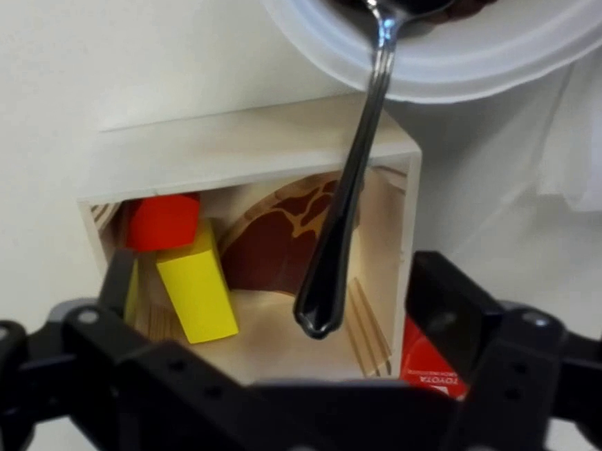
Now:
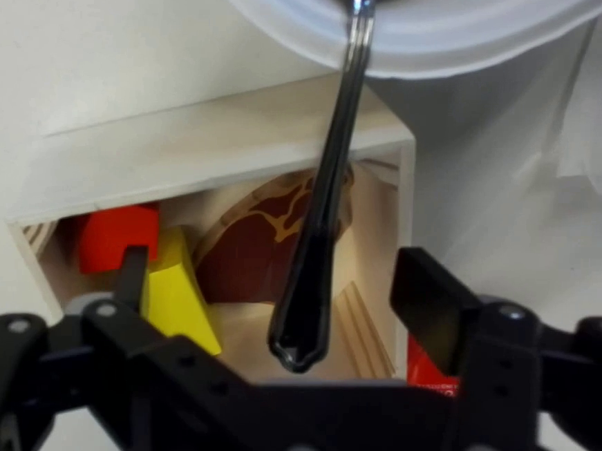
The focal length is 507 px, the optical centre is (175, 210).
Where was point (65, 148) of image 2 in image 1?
[120, 143]
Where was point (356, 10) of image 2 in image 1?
[381, 44]
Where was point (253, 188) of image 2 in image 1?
[276, 188]
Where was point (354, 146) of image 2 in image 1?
[372, 154]
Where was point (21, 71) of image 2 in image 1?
[86, 75]
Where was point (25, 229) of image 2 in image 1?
[93, 208]
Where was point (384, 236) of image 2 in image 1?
[388, 237]
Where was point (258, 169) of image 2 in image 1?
[292, 169]
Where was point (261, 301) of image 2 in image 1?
[275, 290]
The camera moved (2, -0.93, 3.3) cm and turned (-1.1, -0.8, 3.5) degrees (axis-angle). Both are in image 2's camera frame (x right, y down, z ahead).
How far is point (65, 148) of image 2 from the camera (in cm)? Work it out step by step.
Same point in image 1: (120, 143)
Lens distortion: small
Corrected for the turn = (120, 143) rotated by (1.1, 0.8, -3.5) degrees = (123, 136)
Disparity in x = 123 - 65 = 58 px
Pixels from centre = 123 - 175 = -52 px
Depth = (focal length * move right - pixels from centre * move ahead) / disparity = (507 * 2 - (-52) * 3.3) / 58 = (1014 - (-171.6)) / 58 = 1185.6 / 58 = 20.4 cm
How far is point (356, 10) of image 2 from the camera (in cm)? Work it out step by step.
Same point in image 1: (381, 44)
Lens distortion: small
Corrected for the turn = (381, 44) rotated by (1.1, 0.8, -3.5) degrees = (380, 20)
Disparity in x = 380 - 356 = 24 px
Pixels from centre = 380 - 175 = 205 px
Depth = (focal length * move right - pixels from centre * move ahead) / disparity = (507 * 2 - 205 * 3.3) / 24 = (1014 - 676.5) / 24 = 337.5 / 24 = 14.1 cm
